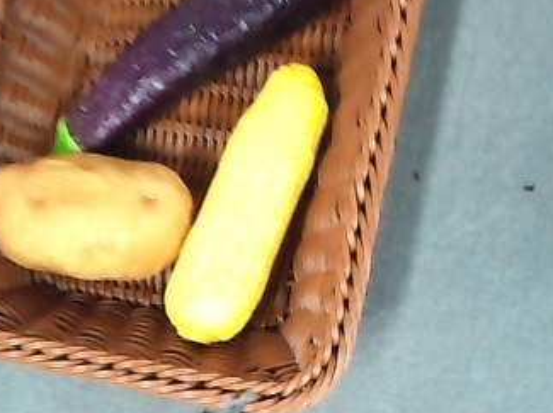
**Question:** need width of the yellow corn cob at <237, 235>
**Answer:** 3.8 centimetres

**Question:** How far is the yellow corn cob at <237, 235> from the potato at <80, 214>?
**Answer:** 6.7 centimetres

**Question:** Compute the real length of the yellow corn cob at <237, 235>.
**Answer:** 13.4 centimetres

